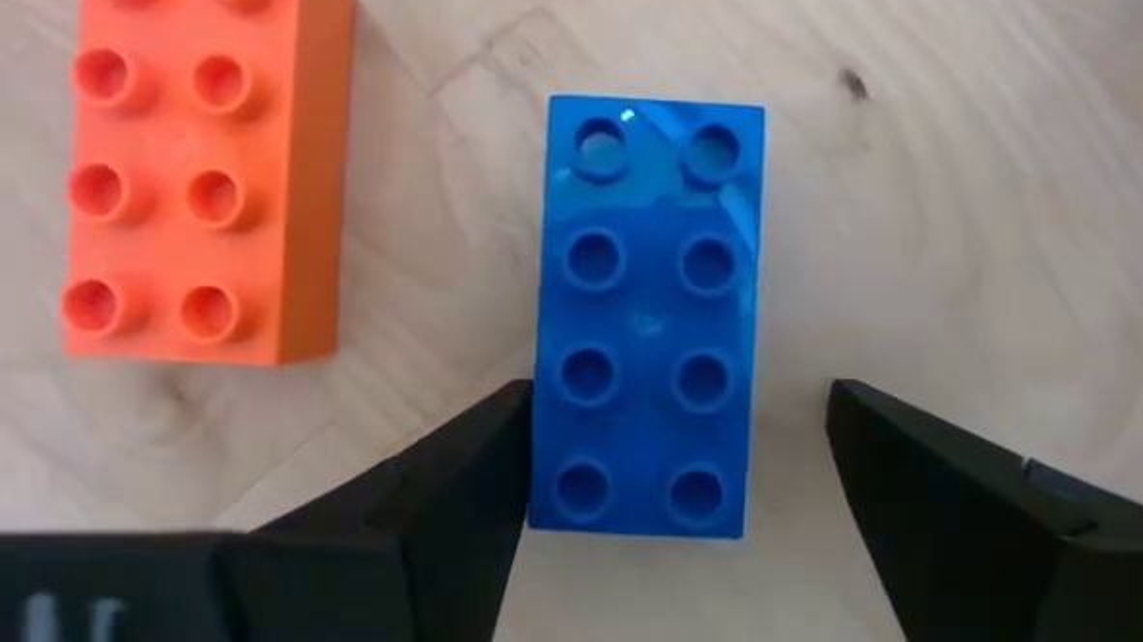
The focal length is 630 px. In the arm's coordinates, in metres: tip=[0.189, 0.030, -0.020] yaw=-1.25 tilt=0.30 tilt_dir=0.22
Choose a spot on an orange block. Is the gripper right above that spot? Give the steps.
Orange block: pixel (204, 159)
Going straight down, the gripper lands at: (681, 404)
Error right in the image ≈ -0.067 m
Error up in the image ≈ 0.039 m
Image right, in the arm's axes = (cos(yaw), sin(yaw)) = (cos(-1.25), sin(-1.25)) = (0.315, -0.949)
Image up, in the arm's axes = (-sin(yaw), cos(yaw)) = (0.949, 0.315)
Move = error right · image right + error up · image up = -0.067 · (0.315, -0.949) + 0.039 · (0.949, 0.315) = (0.016, 0.076) m
Goal = tip + move = (0.189, 0.030) + (0.016, 0.076) = (0.205, 0.106) m
Distance to move = √(0.016² + 0.076²) = 0.078 m
Lined up (within 0.02 m)? 0.078 ≥ 0.02, so no
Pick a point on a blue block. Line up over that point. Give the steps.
Blue block: pixel (648, 314)
Going straight down, the gripper lands at: (681, 404)
Error right in the image ≈ -0.008 m
Error up in the image ≈ 0.018 m
Image right, in the arm's axes = (cos(yaw), sin(yaw)) = (cos(-1.25), sin(-1.25)) = (0.315, -0.949)
Image up, in the arm's axes = (-sin(yaw), cos(yaw)) = (0.949, 0.315)
Move = error right · image right + error up · image up = -0.008 · (0.315, -0.949) + 0.018 · (0.949, 0.315) = (0.015, 0.013) m
Goal = tip + move = (0.189, 0.030) + (0.015, 0.013) = (0.204, 0.043) m
Distance to move = √(0.015² + 0.013²) = 0.01985 m
Already lined up (within 0.02 m)? 0.01985 < 0.02, so yes
